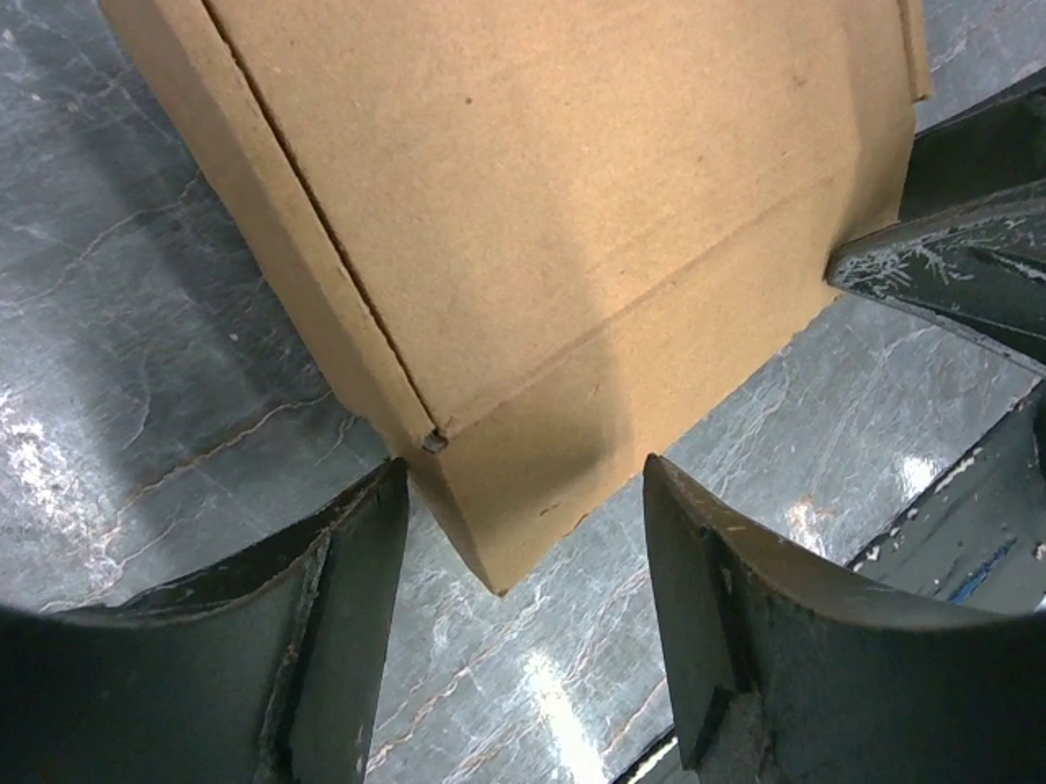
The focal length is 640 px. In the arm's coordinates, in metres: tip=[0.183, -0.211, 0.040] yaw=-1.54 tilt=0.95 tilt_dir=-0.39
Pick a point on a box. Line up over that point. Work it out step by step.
Box: pixel (535, 221)
Where the gripper would land: (523, 477)
Gap right in the image ≈ -0.008 m
Gap up in the image ≈ 0.053 m
Image right, in the arm's axes = (cos(yaw), sin(yaw)) = (cos(-1.54), sin(-1.54)) = (0.031, -1.000)
Image up, in the arm's axes = (-sin(yaw), cos(yaw)) = (1.000, 0.031)
Move = gap right × image right + gap up × image up = -0.008 × (0.031, -1.000) + 0.053 × (1.000, 0.031) = (0.053, 0.010) m
Target = tip + move = (0.183, -0.211) + (0.053, 0.010) = (0.236, -0.201) m
Length of the move = √(0.053² + 0.010²) = 0.054 m
Lined up already (within 0.02 m)? 0.054 ≥ 0.02, so no
